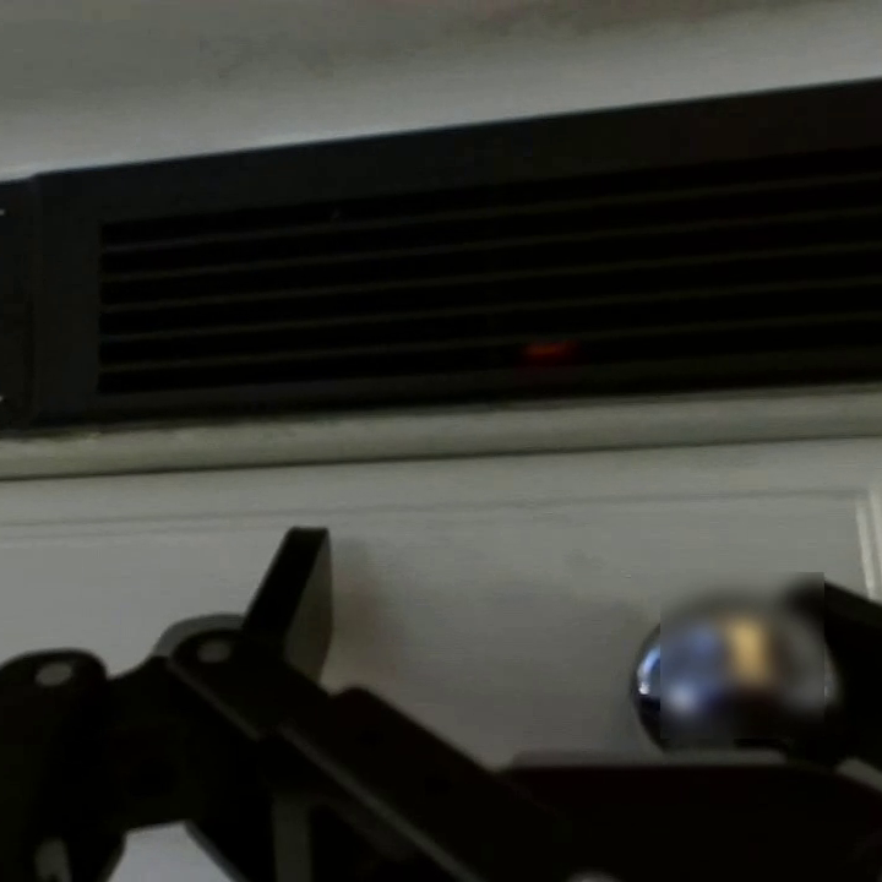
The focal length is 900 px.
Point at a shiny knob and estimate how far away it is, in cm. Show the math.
Location: (730, 678)
Edges: (634, 667), (840, 675)
Size in pixels = sqrt((840 - 634)**2 + (675 - 667)**2) = 206 px
Physical size ~ 3.1 cm
Depth = focal length * physical size / size in pixels = 900 * 3.1 / 206 = 13.5 cm
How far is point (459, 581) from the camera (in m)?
0.159
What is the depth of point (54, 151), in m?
0.178
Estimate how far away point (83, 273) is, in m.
0.173
